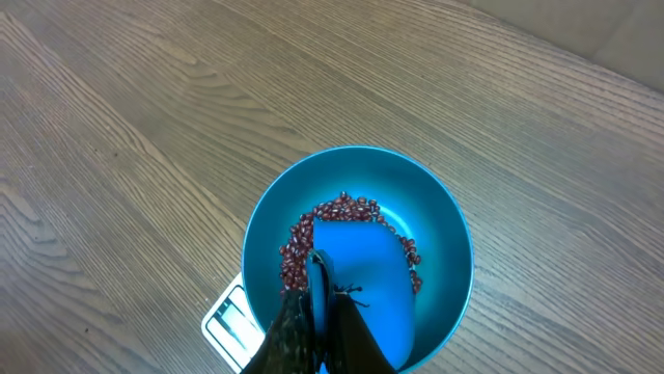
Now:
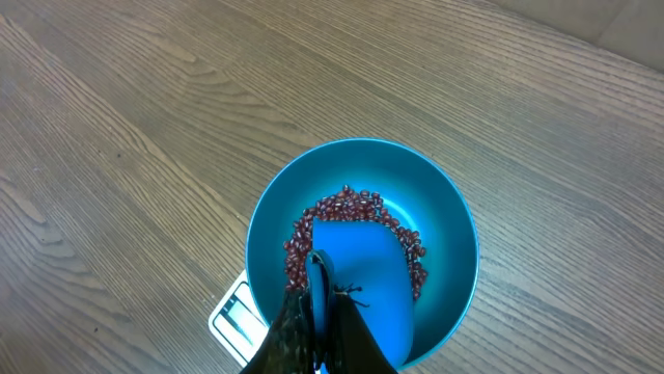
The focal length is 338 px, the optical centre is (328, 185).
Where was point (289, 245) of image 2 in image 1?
[285, 250]
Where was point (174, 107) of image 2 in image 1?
[174, 108]
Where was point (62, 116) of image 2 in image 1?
[60, 114]
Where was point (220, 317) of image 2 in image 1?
[213, 320]
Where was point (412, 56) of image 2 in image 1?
[412, 66]
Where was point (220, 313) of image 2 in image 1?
[213, 316]
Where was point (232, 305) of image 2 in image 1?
[226, 309]
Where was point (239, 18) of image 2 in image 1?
[241, 22]
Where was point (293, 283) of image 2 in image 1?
[288, 288]
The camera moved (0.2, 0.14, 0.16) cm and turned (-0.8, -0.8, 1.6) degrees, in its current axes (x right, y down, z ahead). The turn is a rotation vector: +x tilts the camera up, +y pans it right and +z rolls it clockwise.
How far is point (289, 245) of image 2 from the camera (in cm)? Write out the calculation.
In image 1: (285, 250)
Lens distortion: small
Corrected for the turn = (285, 250) rotated by (0.8, 0.8, -1.6) degrees = (292, 246)
Shift in x = 292 - 289 = 3 px, too small to triangulate
Estimated depth: about 30.0 cm
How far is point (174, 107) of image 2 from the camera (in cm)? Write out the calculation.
In image 1: (174, 108)
Lens distortion: small
Corrected for the turn = (174, 108) rotated by (0.8, 0.8, -1.6) degrees = (177, 108)
Shift in x = 177 - 174 = 3 px, too small to triangulate
Estimated depth: about 43.9 cm
